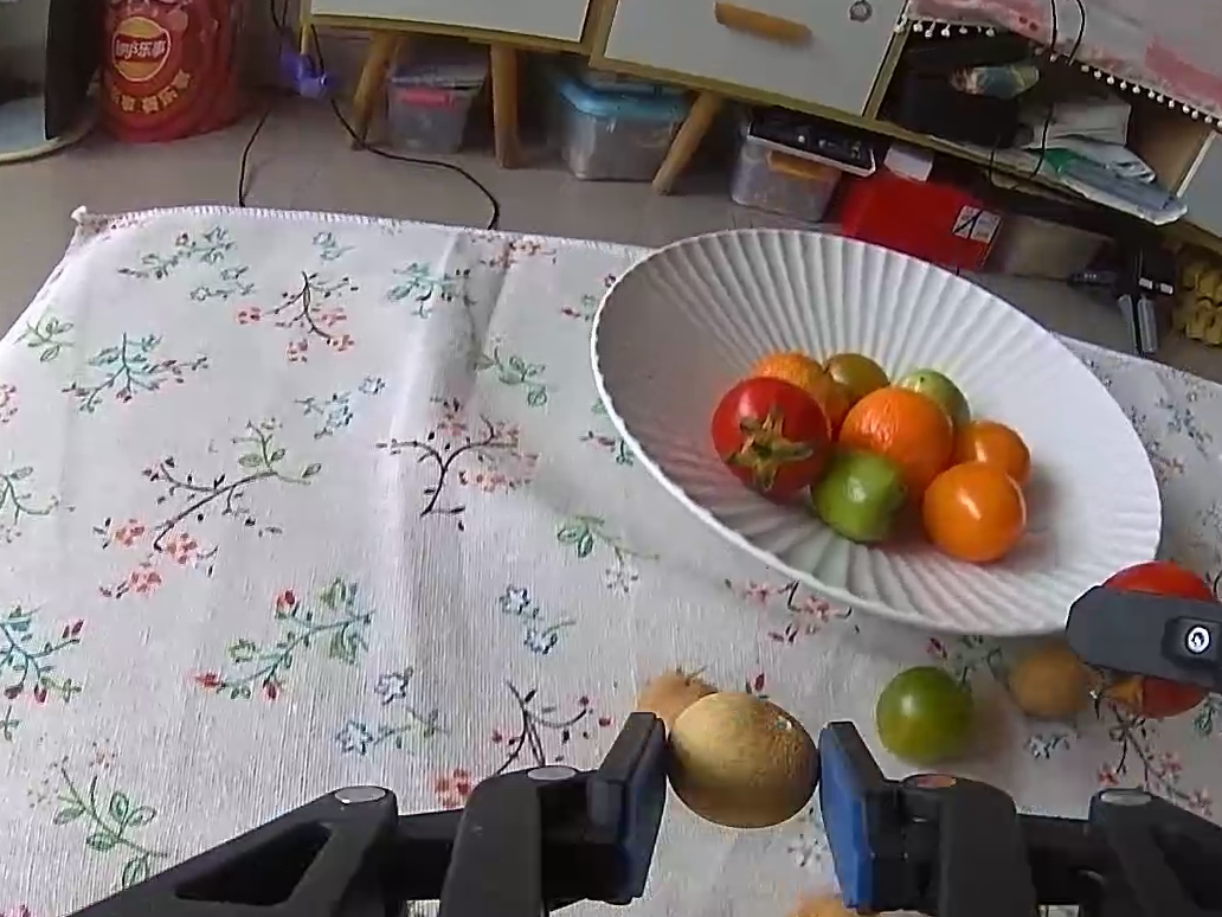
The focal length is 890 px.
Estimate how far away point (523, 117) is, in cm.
110.1
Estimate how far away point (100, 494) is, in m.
0.220
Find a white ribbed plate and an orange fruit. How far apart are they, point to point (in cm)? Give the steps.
White ribbed plate: pixel (696, 310), depth ≈ 31.8 cm
Orange fruit: pixel (973, 502), depth ≈ 26.3 cm
Gap in the image plane ≈ 11.3 cm
Depth gap = 31.8 − 26.3 = 5.5 cm
Straight-line distance = √(gap in the image plane² + depth gap²) = √(11.3² + 5.5²) = 12.6 cm
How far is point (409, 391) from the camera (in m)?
0.281
